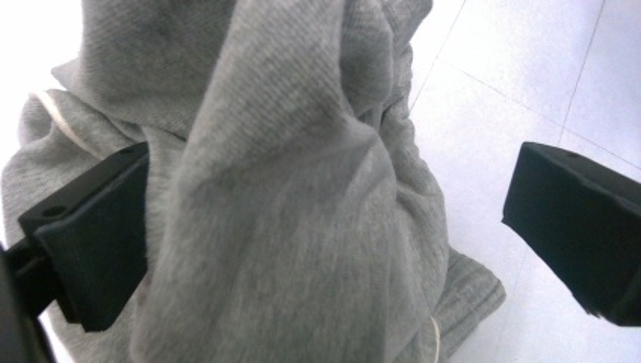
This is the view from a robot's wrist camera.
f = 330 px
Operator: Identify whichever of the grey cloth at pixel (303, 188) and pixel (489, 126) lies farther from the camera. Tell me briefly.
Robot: Pixel (489, 126), I'd say.
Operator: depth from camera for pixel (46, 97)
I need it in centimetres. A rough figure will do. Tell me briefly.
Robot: It's roughly 10 cm from the lens.
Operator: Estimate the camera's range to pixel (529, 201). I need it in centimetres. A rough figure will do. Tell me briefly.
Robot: Looks like 8 cm.
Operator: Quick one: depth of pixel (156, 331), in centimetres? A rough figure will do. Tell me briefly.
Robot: Estimated at 6 cm.
